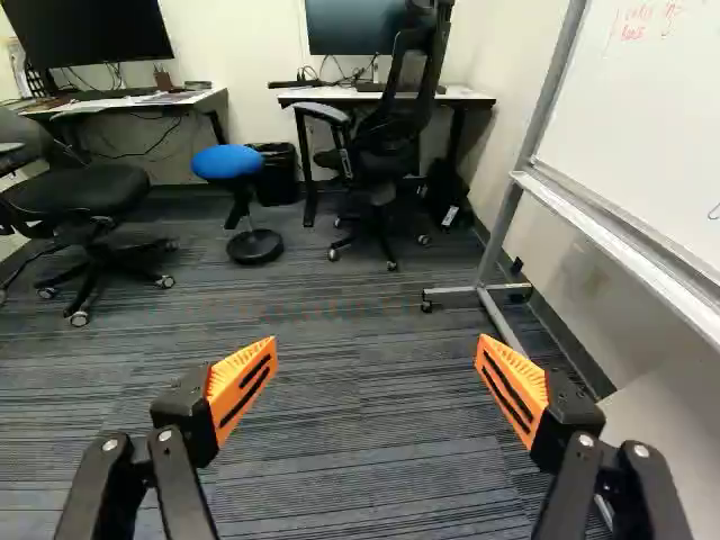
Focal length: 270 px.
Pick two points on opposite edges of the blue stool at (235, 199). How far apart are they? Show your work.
True span ≈ 61.9 cm
Opposite edges: (223, 145), (251, 264)
Span in the image = √((251 - 223)² + (264 - 145)²) = 122 px
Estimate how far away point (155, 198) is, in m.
2.224
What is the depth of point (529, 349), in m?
1.170
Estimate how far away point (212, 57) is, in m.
1.659
